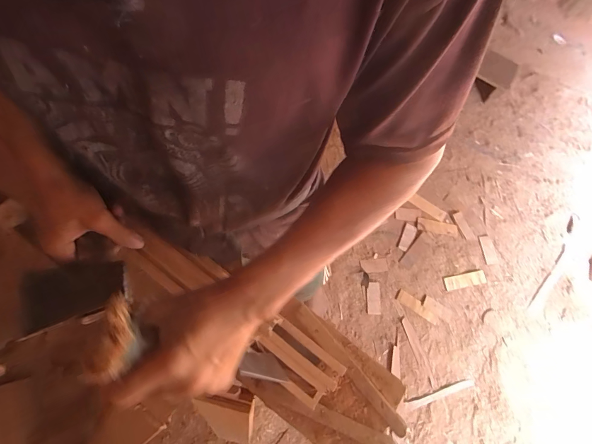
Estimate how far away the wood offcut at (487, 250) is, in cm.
142.0
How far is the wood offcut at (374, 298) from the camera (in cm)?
129.5
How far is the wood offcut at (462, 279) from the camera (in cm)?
136.6
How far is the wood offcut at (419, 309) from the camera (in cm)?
130.9
